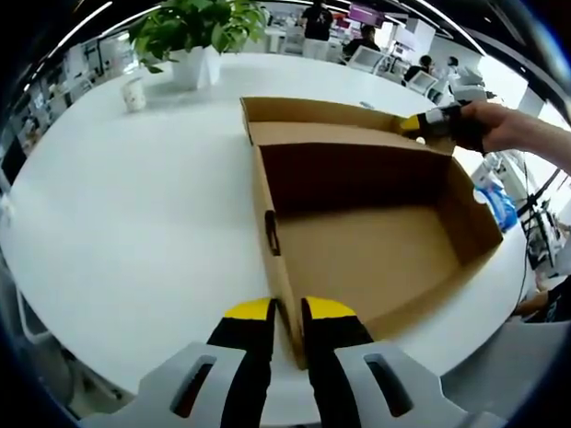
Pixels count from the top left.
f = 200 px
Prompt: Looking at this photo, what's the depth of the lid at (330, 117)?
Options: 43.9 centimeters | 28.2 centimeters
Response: 28.2 centimeters

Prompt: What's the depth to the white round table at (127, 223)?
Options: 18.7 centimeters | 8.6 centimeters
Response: 18.7 centimeters

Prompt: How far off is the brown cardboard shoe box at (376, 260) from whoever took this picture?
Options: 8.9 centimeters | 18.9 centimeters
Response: 18.9 centimeters

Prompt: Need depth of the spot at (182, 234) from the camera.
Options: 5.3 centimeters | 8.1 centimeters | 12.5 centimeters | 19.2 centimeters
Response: 19.2 centimeters

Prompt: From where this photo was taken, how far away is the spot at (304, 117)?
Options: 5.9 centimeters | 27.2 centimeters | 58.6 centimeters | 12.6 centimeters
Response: 27.2 centimeters

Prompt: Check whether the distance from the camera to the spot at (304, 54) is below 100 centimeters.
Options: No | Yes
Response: No

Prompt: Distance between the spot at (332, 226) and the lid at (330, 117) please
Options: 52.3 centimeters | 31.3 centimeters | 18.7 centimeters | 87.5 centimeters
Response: 18.7 centimeters

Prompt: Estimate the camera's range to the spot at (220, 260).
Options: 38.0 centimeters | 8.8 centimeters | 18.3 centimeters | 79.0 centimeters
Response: 18.3 centimeters

